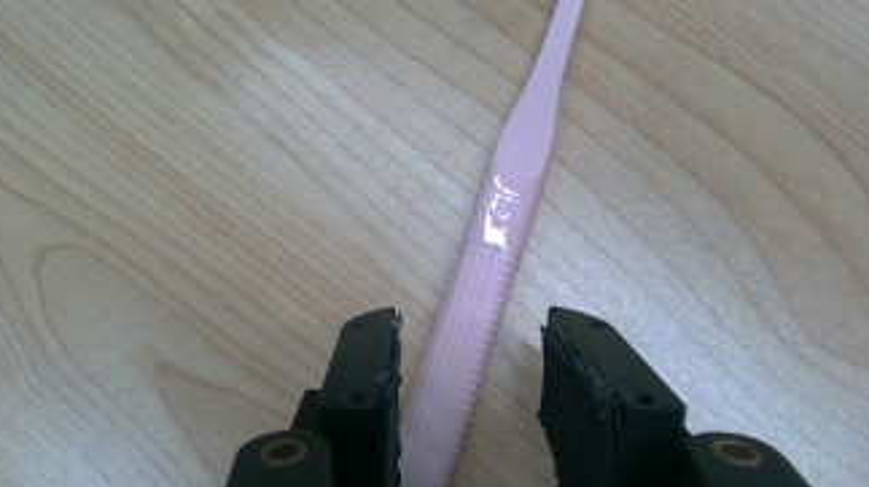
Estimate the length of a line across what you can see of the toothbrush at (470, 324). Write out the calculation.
Actual size ≈ 1.2 cm
Endpoints: (438, 314), (492, 331)
Size in pixels = √((492 - 438)² + (331 - 314)²) = 57 px
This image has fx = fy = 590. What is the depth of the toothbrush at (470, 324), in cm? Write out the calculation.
Depth = focal length · actual size / size in pixels = 590 · 1.2 / 57 = 12.4 cm
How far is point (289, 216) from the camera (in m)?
0.134
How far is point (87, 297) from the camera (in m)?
0.136
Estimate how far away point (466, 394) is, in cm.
12.4
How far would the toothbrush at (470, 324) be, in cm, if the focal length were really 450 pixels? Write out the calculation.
Depth = focal length · actual size / size in pixels = 450 · 1.2 / 57 = 9.5 cm
